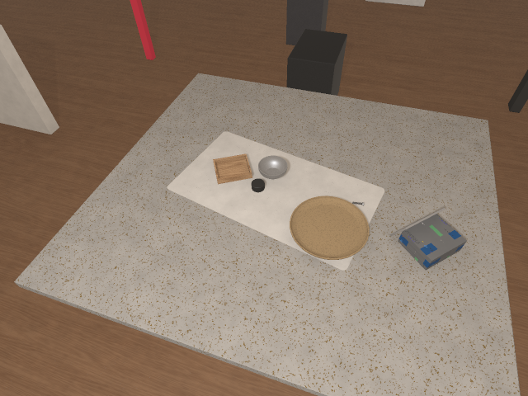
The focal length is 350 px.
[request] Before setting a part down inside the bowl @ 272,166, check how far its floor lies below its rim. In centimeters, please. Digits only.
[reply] 3
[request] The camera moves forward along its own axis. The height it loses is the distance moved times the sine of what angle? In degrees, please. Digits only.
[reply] 49
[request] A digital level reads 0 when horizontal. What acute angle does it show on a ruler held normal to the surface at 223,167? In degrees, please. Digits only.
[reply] 89
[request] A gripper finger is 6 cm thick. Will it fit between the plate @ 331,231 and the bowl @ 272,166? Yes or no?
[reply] Yes.
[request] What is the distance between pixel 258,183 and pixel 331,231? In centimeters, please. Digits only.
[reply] 25
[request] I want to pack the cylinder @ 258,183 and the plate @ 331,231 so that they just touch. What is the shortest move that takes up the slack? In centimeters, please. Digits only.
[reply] 12
